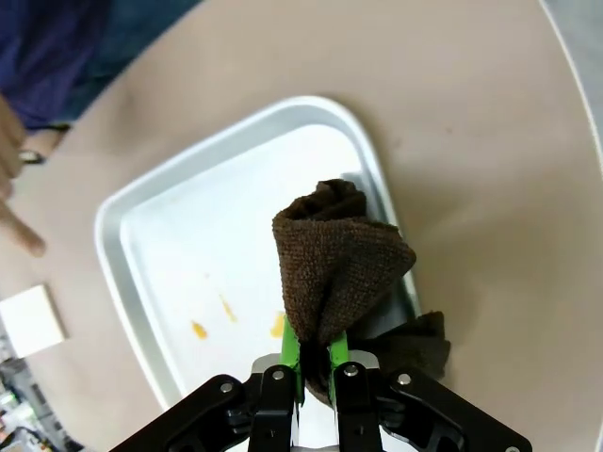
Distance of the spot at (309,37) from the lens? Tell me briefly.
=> Close to 21.7 cm.
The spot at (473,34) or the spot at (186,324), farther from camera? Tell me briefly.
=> The spot at (186,324) sits farther back.
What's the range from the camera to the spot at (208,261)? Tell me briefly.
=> I'd say 29.6 cm.
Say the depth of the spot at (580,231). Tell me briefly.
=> Roughly 16.7 cm.
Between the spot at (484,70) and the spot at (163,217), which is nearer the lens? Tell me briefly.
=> The spot at (484,70) is closest.
